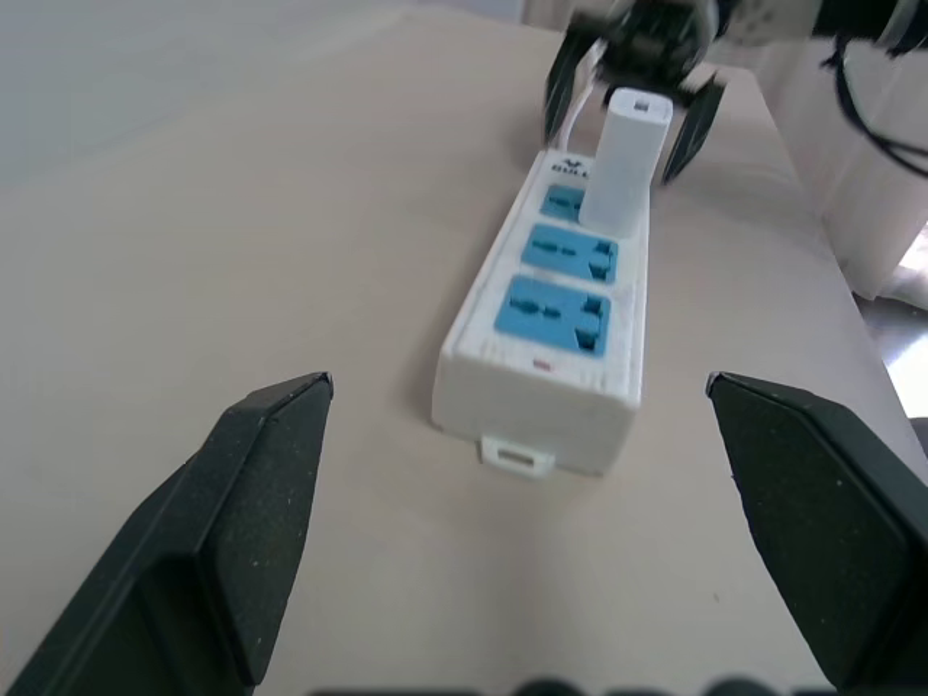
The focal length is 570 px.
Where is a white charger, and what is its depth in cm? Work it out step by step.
Pixel: (631, 158)
Endpoints: (607, 231), (645, 91)
Size in the image = √((645 - 607)² + (231 - 91)²) = 145 px
Real size ≈ 5.3 cm
Depth = focal length · real size / size in the image = 570 · 5.3 / 145 = 20.8 cm
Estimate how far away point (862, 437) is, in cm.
7.0
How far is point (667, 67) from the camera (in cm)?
30.9
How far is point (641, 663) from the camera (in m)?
0.124
